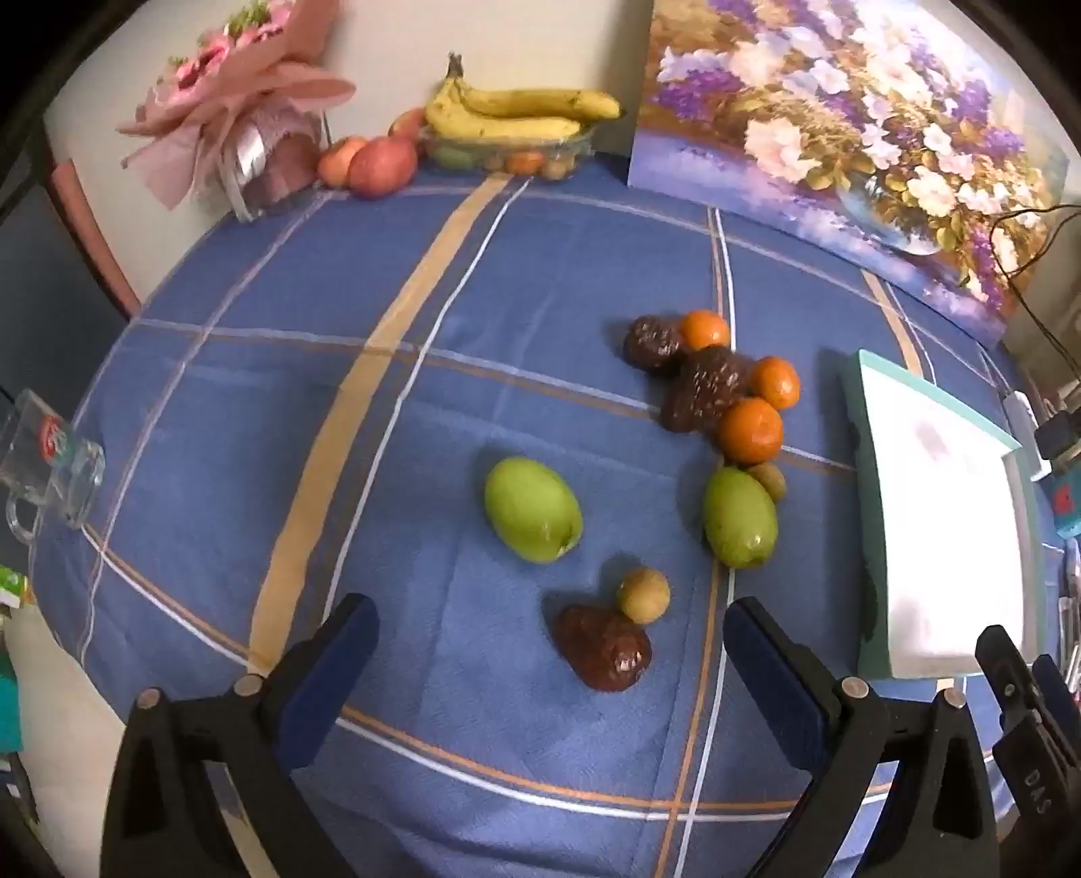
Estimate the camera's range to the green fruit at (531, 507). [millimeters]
The depth is 181 mm.

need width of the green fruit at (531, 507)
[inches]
About 2.0 in across.

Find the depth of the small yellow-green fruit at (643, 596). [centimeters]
It's roughly 17.6 cm from the lens.

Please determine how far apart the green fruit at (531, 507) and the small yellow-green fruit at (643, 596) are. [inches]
2.5 in or so.

